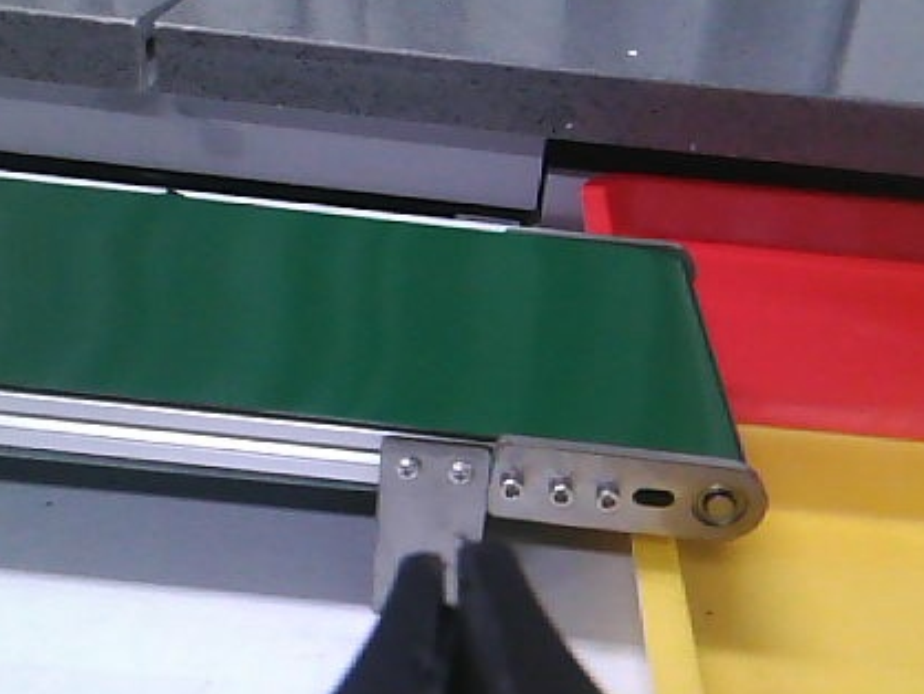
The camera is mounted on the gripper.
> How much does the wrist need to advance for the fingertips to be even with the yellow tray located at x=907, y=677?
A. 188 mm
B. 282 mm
A
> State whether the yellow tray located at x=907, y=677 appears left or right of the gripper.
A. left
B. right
B
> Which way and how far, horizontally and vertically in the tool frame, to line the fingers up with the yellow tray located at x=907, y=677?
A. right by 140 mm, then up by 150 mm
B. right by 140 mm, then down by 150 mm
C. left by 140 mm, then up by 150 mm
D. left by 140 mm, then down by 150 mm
B
